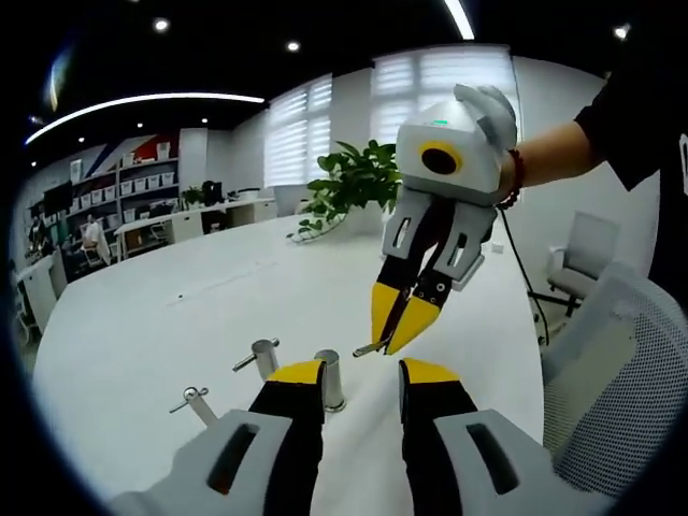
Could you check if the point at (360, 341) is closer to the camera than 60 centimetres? yes
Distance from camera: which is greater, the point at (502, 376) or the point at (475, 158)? the point at (502, 376)
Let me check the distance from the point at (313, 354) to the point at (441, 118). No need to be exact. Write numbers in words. twenty-six centimetres
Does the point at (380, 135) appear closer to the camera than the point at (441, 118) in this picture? no
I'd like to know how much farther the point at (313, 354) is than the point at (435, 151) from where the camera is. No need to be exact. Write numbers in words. fourteen centimetres
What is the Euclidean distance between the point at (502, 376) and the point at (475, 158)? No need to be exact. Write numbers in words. twenty-three centimetres
